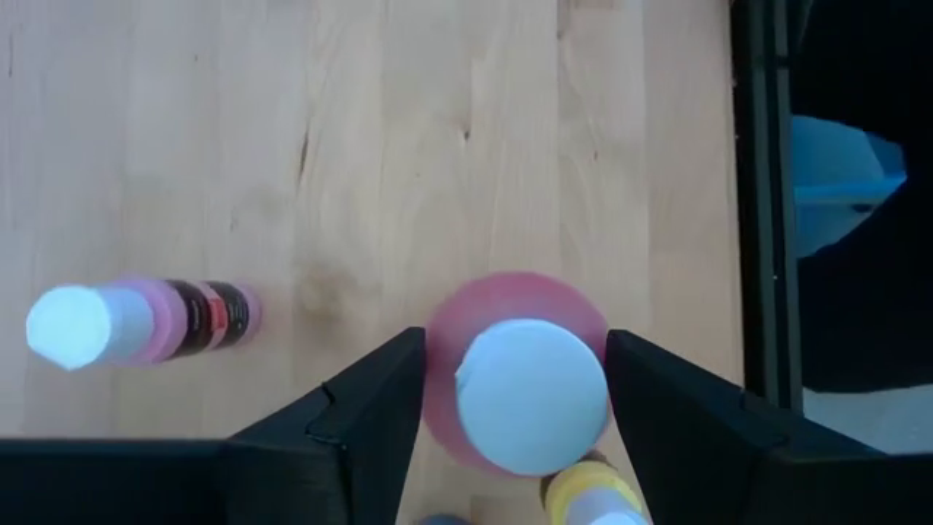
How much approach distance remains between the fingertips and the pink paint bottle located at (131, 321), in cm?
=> Approx. 4.6cm.
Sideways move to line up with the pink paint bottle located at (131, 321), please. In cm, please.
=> Something like 12.5cm to the left.
